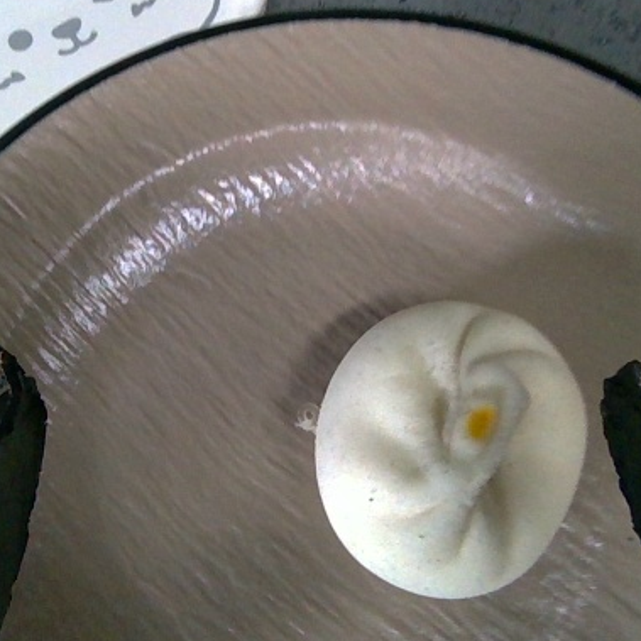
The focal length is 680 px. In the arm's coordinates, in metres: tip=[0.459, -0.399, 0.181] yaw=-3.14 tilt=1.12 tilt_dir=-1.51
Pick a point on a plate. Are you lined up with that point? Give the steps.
Plate: pixel (181, 241)
Spot straight below the gripper: (316, 467)
Gap right in the picture ≈ -0.033 m
Gap up in the picture ≈ 0.063 m
Picture right, in the arm's axes = (cos(yaw), sin(yaw)) = (cos(-3.14), sin(-3.14)) = (-1.000, -0.002)
Picture up, in the arm's axes = (-sin(yaw), cos(yaw)) = (0.002, -1.000)
Move = gap right · picture right + gap up · picture up = -0.033 · (-1.000, -0.002) + 0.063 · (0.002, -1.000) = (0.033, -0.063) m
Target = tip + move = (0.459, -0.399) + (0.033, -0.063) = (0.492, -0.462) m
Length of the move = √(0.033² + (-0.063)²) = 0.071 m
Lined up (within 0.02 m)? 0.071 ≥ 0.02, so no
